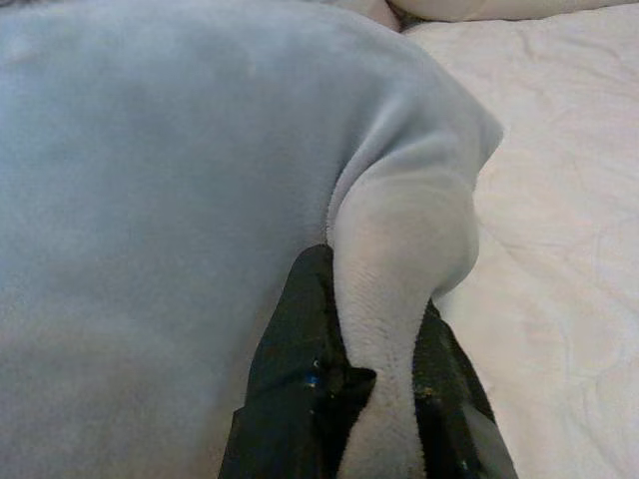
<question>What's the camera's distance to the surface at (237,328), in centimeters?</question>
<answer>8.7</answer>
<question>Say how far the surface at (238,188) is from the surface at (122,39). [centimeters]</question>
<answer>5.4</answer>
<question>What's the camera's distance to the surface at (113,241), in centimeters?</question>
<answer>8.6</answer>
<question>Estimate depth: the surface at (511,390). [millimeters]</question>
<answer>248</answer>
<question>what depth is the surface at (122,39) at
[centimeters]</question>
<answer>11.1</answer>
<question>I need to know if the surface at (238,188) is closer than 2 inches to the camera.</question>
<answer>no</answer>
